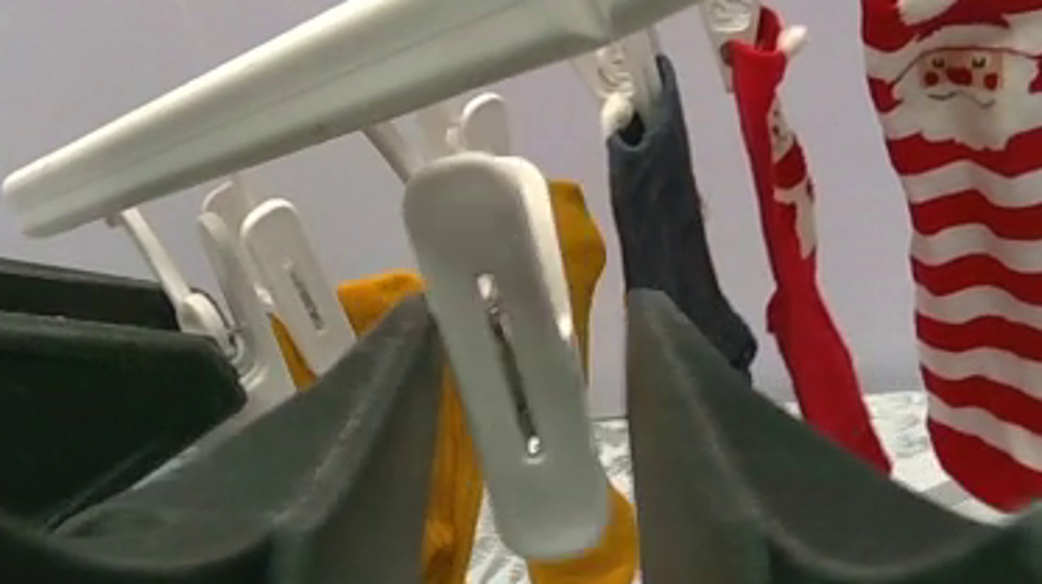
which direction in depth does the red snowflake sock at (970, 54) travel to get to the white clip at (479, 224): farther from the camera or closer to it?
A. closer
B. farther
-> A
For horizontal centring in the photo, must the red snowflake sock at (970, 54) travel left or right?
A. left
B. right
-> A
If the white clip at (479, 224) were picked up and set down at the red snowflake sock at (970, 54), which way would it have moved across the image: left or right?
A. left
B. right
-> B
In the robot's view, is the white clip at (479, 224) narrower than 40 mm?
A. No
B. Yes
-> B
